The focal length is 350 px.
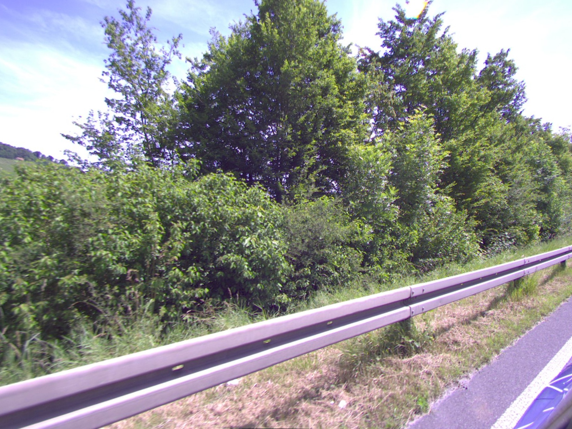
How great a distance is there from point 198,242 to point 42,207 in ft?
7.42

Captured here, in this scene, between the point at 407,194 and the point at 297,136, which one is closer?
the point at 297,136

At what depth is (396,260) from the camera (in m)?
8.53

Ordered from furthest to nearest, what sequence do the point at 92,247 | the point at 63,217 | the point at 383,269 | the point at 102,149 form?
the point at 102,149, the point at 383,269, the point at 63,217, the point at 92,247

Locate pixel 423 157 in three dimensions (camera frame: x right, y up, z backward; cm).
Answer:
(399, 160, -1047)

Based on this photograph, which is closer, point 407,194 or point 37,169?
point 37,169

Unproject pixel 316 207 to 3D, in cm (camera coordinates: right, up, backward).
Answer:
(58, 13, -689)

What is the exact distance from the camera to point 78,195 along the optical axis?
13.5 feet

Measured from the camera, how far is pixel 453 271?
850cm

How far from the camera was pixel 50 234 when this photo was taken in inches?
164

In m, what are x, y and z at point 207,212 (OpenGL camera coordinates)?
(-1.10, 0.02, -4.94)

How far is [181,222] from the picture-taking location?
4912 millimetres

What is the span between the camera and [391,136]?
416 inches

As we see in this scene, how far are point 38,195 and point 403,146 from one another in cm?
885

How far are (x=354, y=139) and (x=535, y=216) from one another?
1210 cm

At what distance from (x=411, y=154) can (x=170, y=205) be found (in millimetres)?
7064

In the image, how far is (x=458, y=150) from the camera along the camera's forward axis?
13838mm

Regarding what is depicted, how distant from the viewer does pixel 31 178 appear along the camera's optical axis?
492cm

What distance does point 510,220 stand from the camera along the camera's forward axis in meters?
15.9

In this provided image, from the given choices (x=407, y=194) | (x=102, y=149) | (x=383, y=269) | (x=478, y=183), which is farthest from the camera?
(x=478, y=183)

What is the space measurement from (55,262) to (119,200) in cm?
96

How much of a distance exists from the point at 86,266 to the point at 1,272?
2.90ft

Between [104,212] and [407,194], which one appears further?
[407,194]
